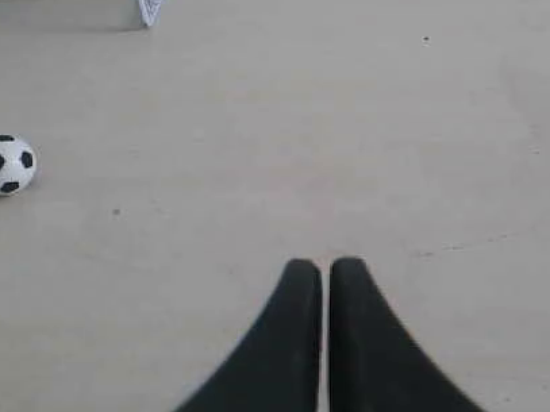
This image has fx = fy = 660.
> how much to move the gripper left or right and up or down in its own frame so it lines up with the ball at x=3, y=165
left: 18.3 cm, down: 8.1 cm
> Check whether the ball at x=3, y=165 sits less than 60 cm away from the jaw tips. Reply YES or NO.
YES
